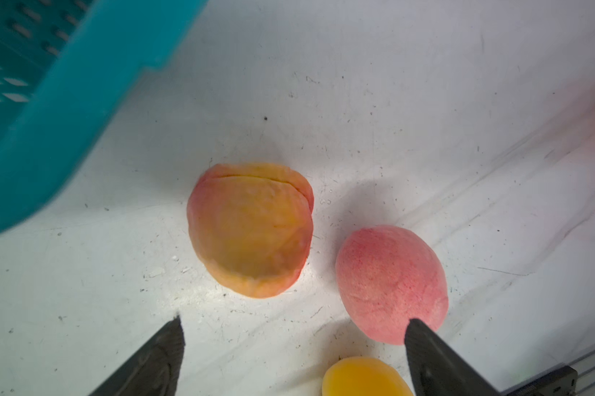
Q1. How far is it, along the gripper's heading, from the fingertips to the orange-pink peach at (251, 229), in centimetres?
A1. The fingertips would draw level with the orange-pink peach at (251, 229) after a forward move of 3.0 centimetres.

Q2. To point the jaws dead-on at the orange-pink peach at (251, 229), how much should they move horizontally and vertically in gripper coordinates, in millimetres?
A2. The in-plane displacement from the gripper axis to the orange-pink peach at (251, 229) amounts to 17 millimetres left and 24 millimetres up.

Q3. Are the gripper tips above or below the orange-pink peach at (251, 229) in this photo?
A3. The gripper tips appear below the orange-pink peach at (251, 229) in the photo.

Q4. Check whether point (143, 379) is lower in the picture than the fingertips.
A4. Yes.

